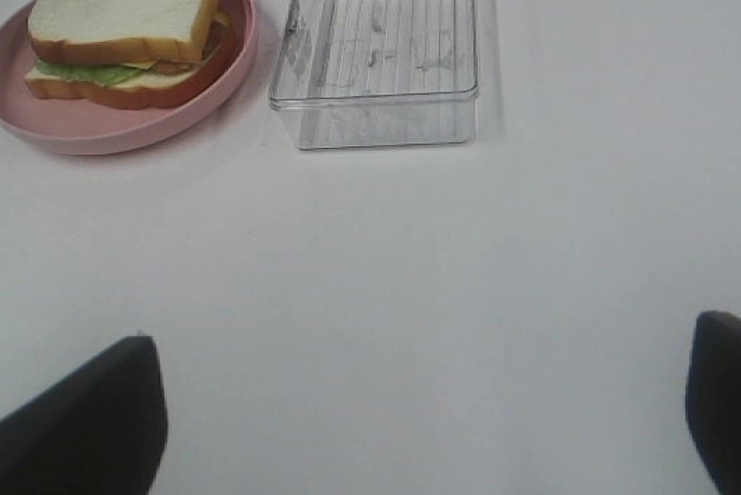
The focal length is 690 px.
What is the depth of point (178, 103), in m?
0.493
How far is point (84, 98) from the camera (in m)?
0.510
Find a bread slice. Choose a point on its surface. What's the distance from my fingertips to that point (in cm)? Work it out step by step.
Where the fingertips would meet: at (415, 374), depth ≈ 12.0 cm
Bread slice: at (130, 11), depth ≈ 49.7 cm
Forward = object depth − fingertip depth = 49.7 − 12.0 = 37.7 cm
Right of the fingertips ≈ -20.1 cm
Down from the fingertips ≈ -15.9 cm
Straight-line distance = √(forward² + right² + down²) = √(37.7² + (-20.1)² + (-15.9)²) = 45.6 cm
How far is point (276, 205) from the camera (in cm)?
43.9
